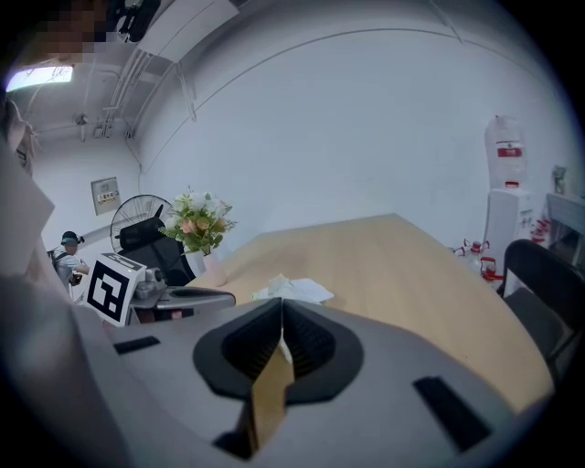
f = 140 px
<question>Tell me how far into the scene the spot at pixel x=406, y=247 sits, measured from the camera.
1) 17.4 cm
2) 55.7 cm
3) 25.7 cm
4) 37.8 cm</question>
<answer>4) 37.8 cm</answer>
<question>Camera-to-spot at pixel x=225, y=266 range?
1) 435.4 cm
2) 229.4 cm
3) 120.8 cm
4) 63.6 cm</question>
<answer>4) 63.6 cm</answer>
<question>Distance of the spot at pixel x=395, y=137 from the lens?
1) 27.8 cm
2) 261.9 cm
3) 58.7 cm
4) 124.0 cm</question>
<answer>3) 58.7 cm</answer>
<question>Estimate the distance between the camera and the spot at pixel x=188, y=228.
1) 33.7 cm
2) 71.5 cm</question>
<answer>1) 33.7 cm</answer>
<question>In this image, is the spot at pixel x=323, y=197 over 100 cm away from the camera?
1) Yes
2) No</question>
<answer>2) No</answer>
<question>Depth of the spot at pixel x=271, y=191 from the viewer?
1) 53.6 cm
2) 97.1 cm
3) 176.0 cm</question>
<answer>2) 97.1 cm</answer>
